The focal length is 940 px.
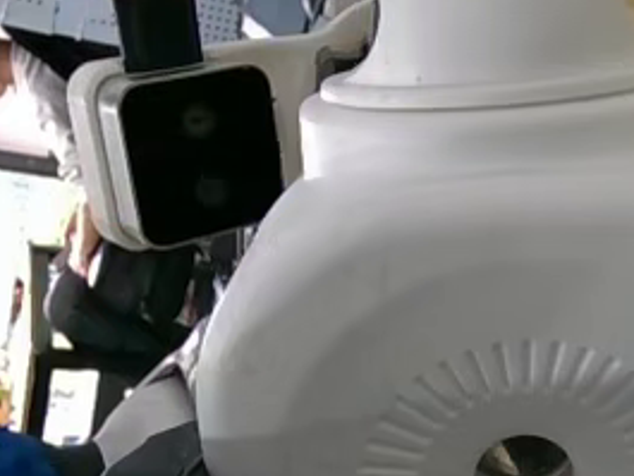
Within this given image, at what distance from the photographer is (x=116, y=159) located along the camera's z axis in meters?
0.251

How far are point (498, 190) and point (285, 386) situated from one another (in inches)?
0.94

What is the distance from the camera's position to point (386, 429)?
0.079 m

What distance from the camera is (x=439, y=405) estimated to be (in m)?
0.079

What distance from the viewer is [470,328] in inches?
2.99

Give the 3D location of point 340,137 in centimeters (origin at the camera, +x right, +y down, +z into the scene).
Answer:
(0.2, -0.9, 8.3)

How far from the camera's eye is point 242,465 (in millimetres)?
82

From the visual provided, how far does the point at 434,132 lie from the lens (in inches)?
3.07

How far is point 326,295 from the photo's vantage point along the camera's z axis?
0.252 ft

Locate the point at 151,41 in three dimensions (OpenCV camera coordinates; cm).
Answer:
(-4.2, -5.0, 25.7)

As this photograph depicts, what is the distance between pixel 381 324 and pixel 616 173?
0.023m

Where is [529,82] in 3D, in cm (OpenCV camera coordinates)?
(1.8, -1.3, 7.7)

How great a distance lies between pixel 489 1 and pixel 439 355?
29 mm

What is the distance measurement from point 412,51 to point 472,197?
0.57 inches

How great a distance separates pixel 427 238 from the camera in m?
0.075

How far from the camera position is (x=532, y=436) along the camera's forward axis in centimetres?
8.3

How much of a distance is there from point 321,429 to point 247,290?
13 millimetres

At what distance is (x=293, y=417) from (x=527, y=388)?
2.0cm
